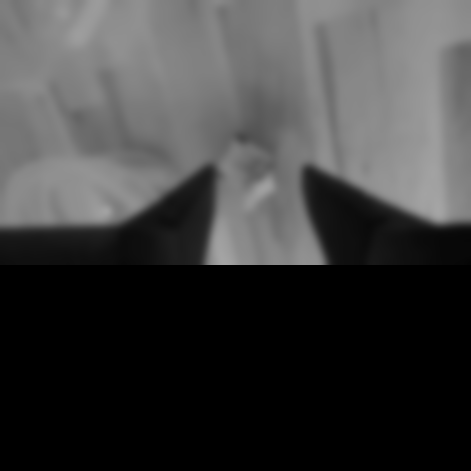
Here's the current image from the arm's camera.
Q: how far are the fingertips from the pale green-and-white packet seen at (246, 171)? Estimated at 24 millimetres.
